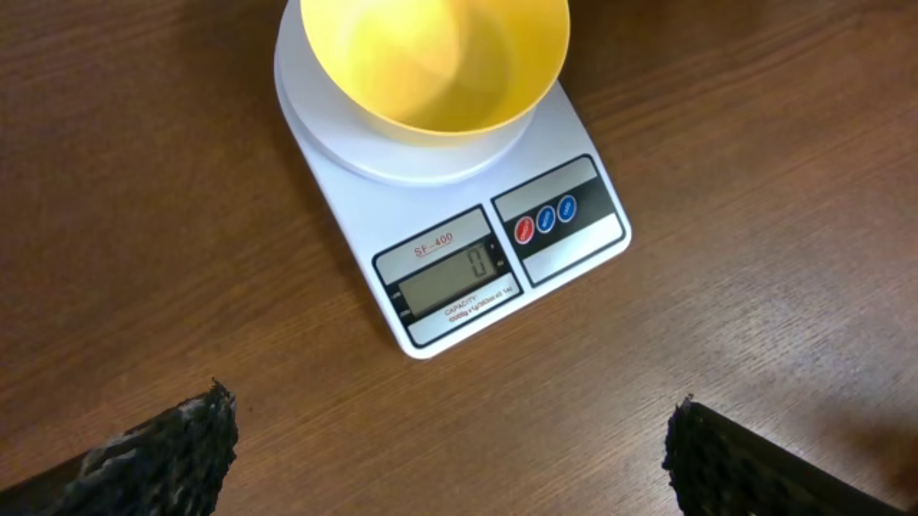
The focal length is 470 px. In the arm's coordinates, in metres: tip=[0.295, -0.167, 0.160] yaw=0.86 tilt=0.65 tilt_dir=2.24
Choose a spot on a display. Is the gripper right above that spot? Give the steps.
Display: at (466, 267)
Spot straight below the gripper: (415, 371)
Error right in the image ≈ 0.026 m
Error up in the image ≈ 0.058 m
Image right, in the arm's axes = (cos(yaw), sin(yaw)) = (cos(0.86), sin(0.86)) = (0.652, 0.758)
Image up, in the arm's axes = (-sin(yaw), cos(yaw)) = (-0.758, 0.652)
Move = error right * image right + error up * image up = 0.026 * (0.652, 0.758) + 0.058 * (-0.758, 0.652) = (-0.027, 0.058) m
Target = tip + move = (0.295, -0.167) + (-0.027, 0.058) = (0.268, -0.109) m
Distance to move = sqrt((-0.027)^2 + 0.058^2) = 0.064 m
Lined up (within 0.02 m)? 0.064 >= 0.02, so no
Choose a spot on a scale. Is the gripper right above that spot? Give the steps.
Scale: at (482, 220)
Spot straight below the gripper: (415, 371)
Error right in the image ≈ 0.035 m
Error up in the image ≈ 0.084 m
Image right, in the arm's axes = (cos(yaw), sin(yaw)) = (cos(0.86), sin(0.86)) = (0.652, 0.758)
Image up, in the arm's axes = (-sin(yaw), cos(yaw)) = (-0.758, 0.652)
Move = error right * image right + error up * image up = 0.035 * (0.652, 0.758) + 0.084 * (-0.758, 0.652) = (-0.041, 0.081) m
Target = tip + move = (0.295, -0.167) + (-0.041, 0.081) = (0.254, -0.086) m
Distance to move = sqrt((-0.041)^2 + 0.081^2) = 0.091 m
Lined up (within 0.02 m)? 0.091 >= 0.02, so no
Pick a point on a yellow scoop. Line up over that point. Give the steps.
Yellow scoop: at (445, 63)
Spot straight below the gripper: (415, 371)
Error right in the image ≈ 0.010 m
Error up in the image ≈ 0.160 m
Image right, in the arm's axes = (cos(yaw), sin(yaw)) = (cos(0.86), sin(0.86)) = (0.652, 0.758)
Image up, in the arm's axes = (-sin(yaw), cos(yaw)) = (-0.758, 0.652)
Move = error right * image right + error up * image up = 0.010 * (0.652, 0.758) + 0.160 * (-0.758, 0.652) = (-0.115, 0.112) m
Target = tip + move = (0.295, -0.167) + (-0.115, 0.112) = (0.180, -0.055) m
Distance to move = sqrt((-0.115)^2 + 0.112^2) = 0.161 m
Lined up before moving (within 0.02 m)? 0.161 >= 0.02, so no
